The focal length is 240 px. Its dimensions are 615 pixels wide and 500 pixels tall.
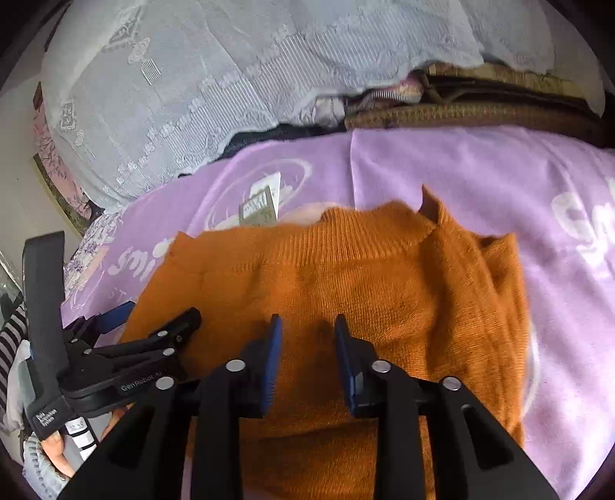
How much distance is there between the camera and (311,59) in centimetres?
32.7

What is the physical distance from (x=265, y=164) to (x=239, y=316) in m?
0.262

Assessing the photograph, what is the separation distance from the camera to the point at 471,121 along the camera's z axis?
31.0 cm

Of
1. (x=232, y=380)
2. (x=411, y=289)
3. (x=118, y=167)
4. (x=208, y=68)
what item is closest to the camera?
(x=232, y=380)

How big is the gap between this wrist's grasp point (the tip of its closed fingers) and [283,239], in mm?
77

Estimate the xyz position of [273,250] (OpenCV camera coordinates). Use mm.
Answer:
(-27, -8, 178)

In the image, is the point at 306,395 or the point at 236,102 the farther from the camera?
the point at 236,102

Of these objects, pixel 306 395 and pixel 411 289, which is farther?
pixel 411 289

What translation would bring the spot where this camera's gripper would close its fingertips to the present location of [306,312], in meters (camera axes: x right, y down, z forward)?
(-0.002, -0.006, 0.010)

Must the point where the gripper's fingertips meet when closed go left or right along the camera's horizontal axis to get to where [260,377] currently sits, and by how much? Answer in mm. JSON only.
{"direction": "left", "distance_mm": 18}

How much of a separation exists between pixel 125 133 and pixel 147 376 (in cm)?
76.8

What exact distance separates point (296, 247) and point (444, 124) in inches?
15.47

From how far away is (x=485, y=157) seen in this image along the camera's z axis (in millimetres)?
166

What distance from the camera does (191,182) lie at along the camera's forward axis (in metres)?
0.430

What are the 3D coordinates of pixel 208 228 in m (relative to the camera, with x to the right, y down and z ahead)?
(-0.137, -0.045, 0.300)

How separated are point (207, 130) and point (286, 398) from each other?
1.989 feet

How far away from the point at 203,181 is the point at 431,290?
0.433m

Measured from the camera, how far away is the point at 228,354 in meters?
0.135

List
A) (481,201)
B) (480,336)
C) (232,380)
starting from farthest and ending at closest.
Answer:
(481,201)
(480,336)
(232,380)

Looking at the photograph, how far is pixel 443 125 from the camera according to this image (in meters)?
0.336

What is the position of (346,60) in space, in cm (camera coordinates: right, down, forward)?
(6.7, -36.0, 30.6)

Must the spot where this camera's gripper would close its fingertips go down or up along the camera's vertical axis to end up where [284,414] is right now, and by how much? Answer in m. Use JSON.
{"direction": "down", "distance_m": 0.037}

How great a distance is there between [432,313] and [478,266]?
0.128ft

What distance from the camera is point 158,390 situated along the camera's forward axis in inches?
2.27

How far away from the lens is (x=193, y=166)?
22.34 inches

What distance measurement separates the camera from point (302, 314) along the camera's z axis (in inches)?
5.51
